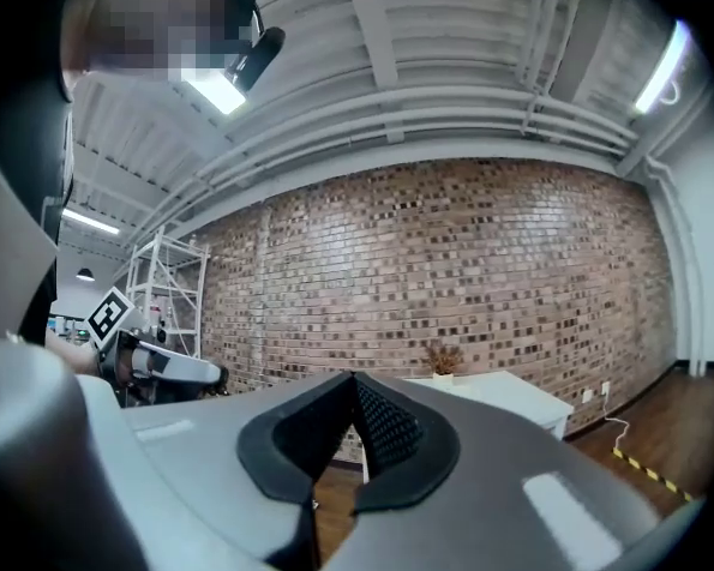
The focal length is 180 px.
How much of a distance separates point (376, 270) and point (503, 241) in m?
0.909

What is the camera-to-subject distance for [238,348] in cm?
140.6

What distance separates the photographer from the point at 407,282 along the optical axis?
115.3 centimetres

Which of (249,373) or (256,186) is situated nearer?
(249,373)

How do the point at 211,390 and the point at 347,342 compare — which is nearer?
the point at 211,390

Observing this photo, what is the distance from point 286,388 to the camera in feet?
0.270

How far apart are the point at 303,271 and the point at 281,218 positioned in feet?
1.954

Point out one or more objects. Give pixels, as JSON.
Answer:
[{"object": "table", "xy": [516, 398]}]

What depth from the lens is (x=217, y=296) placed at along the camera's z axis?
1.586 meters

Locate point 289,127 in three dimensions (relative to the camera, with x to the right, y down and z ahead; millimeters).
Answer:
(-516, -1224, 1092)

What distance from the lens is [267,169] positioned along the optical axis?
5.552 feet

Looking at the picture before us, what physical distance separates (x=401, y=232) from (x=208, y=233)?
2282mm

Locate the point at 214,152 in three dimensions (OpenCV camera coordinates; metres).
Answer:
(-1.413, -1.321, 1.271)

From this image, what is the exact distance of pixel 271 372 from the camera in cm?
128.2

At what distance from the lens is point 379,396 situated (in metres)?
0.079

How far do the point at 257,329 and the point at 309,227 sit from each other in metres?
0.957

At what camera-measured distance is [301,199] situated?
1.511m

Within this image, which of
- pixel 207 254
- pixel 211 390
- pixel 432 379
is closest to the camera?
pixel 211 390
